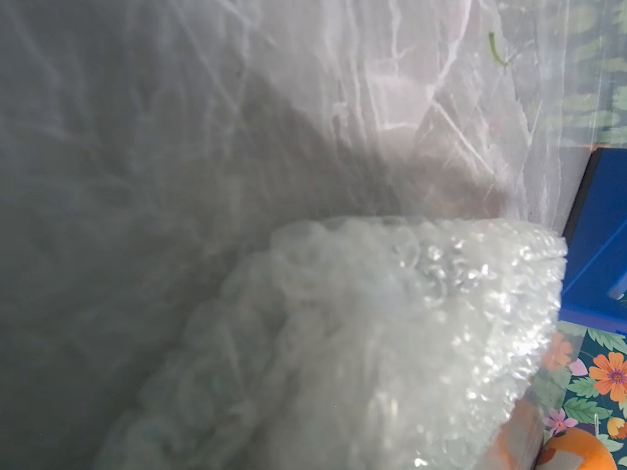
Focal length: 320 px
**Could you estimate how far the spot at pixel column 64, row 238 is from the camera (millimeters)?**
53 mm

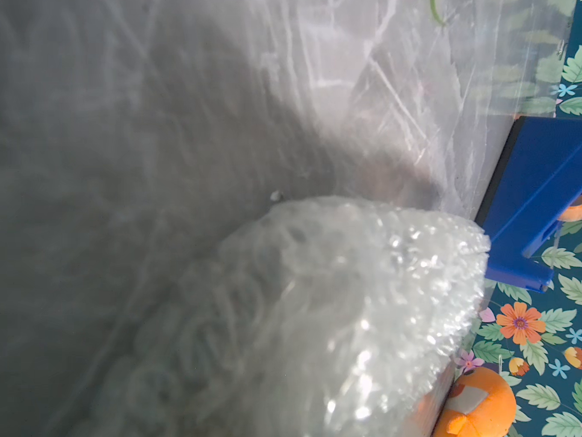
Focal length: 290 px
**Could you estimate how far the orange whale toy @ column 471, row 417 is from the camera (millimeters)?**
466 mm

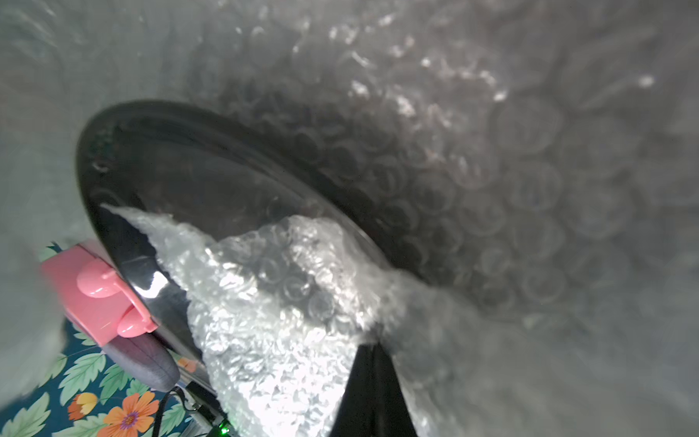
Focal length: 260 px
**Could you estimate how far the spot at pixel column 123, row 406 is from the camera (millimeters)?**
517 mm

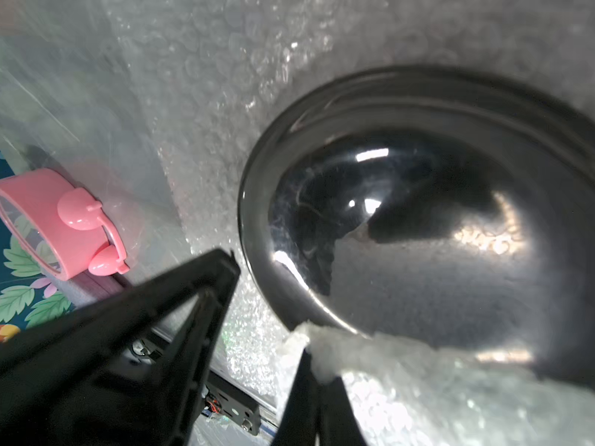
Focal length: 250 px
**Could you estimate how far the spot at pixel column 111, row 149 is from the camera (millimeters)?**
184 mm

